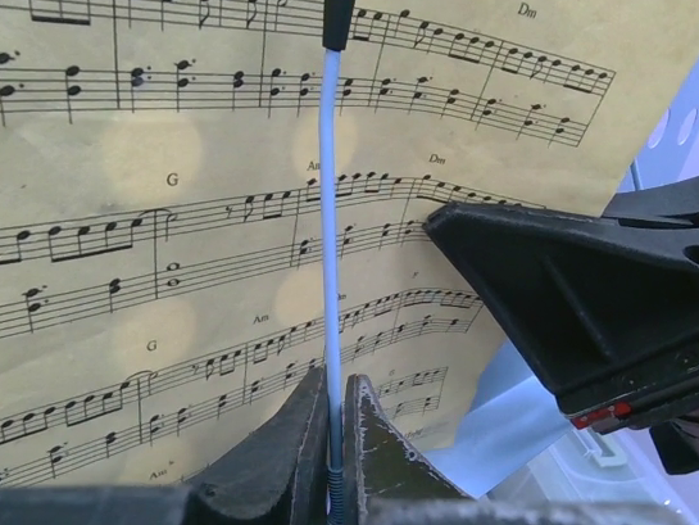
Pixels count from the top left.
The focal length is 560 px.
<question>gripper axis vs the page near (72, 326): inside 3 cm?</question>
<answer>no</answer>
